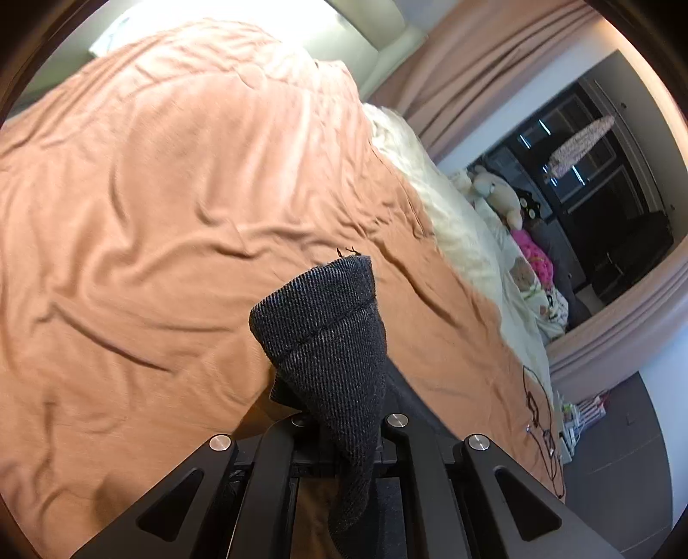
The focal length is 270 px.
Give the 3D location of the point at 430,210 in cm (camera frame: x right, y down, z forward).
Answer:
(23.0, -22.9, 64.9)

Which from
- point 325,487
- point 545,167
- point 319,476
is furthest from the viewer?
point 545,167

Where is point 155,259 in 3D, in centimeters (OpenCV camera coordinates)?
(-17.7, -3.5, 20.0)

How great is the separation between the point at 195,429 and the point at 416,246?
1.773 feet

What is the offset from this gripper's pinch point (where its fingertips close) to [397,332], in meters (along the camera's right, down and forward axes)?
(0.076, 0.015, 0.235)

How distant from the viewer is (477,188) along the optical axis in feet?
3.674

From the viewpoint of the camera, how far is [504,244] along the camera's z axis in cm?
117.6

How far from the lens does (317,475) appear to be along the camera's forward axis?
0.225 feet

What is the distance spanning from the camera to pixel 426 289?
1.543ft

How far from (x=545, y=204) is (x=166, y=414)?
240.1 centimetres

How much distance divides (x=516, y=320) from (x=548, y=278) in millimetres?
633

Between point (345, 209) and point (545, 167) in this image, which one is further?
point (545, 167)

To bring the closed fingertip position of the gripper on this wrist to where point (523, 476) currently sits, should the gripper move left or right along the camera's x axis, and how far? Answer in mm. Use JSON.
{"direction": "right", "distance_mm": 49}

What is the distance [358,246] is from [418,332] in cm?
16.2

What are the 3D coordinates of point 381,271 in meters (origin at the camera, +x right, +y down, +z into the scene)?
(0.058, -0.040, 0.410)

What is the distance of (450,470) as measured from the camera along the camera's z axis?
2.47 inches

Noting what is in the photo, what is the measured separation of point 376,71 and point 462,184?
2.332ft

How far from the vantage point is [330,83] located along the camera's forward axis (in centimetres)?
43.0

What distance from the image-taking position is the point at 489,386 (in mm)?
456

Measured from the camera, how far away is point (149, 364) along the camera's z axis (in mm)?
155

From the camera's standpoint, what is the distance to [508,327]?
79.0 centimetres

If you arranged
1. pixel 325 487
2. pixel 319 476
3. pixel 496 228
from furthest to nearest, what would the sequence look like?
pixel 496 228, pixel 325 487, pixel 319 476

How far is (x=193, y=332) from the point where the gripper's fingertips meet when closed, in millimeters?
144

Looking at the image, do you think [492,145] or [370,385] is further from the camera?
[492,145]

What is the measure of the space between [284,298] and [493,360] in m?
0.577

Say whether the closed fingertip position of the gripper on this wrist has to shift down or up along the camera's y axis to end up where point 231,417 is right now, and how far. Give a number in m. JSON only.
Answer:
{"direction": "down", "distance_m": 0.058}

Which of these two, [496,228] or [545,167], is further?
[545,167]
